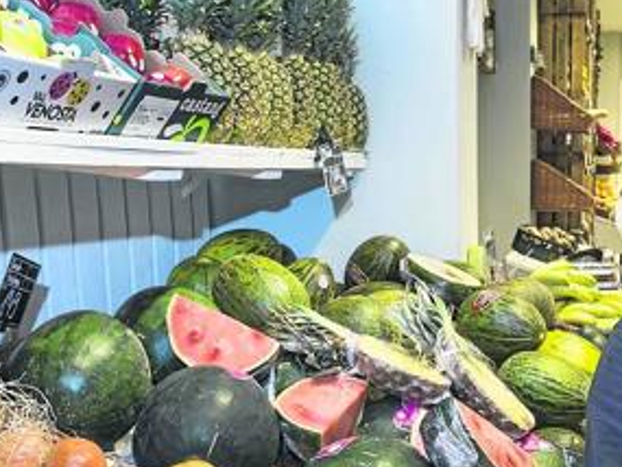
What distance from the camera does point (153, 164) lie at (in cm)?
176

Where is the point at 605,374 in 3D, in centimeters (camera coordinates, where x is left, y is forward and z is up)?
(-55, 165, -26)

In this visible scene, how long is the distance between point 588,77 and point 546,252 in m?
2.76

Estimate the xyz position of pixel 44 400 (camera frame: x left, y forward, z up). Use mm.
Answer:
(475, 1656, -301)

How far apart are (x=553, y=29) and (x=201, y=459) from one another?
5.22 meters

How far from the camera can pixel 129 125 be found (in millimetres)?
1664

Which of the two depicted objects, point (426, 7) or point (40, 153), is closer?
point (40, 153)

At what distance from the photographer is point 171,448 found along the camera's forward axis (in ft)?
5.08

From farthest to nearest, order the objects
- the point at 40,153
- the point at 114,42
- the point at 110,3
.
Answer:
the point at 110,3, the point at 114,42, the point at 40,153

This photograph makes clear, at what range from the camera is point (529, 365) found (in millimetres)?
2111

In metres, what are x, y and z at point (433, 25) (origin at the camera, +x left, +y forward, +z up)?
(-0.41, 3.03, 0.68)

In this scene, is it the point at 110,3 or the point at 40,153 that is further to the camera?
the point at 110,3

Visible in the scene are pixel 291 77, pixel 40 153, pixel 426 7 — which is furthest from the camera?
pixel 426 7

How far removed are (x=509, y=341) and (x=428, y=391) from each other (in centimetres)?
59

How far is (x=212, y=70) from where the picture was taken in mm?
2124

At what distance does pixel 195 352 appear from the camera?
6.23ft

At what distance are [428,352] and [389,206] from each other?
1.22 metres

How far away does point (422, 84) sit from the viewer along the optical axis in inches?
120

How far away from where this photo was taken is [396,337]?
79.6 inches

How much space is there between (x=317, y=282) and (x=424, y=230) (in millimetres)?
778

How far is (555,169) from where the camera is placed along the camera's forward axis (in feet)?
17.7

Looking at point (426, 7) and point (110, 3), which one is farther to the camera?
point (426, 7)

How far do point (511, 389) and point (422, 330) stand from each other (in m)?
0.28
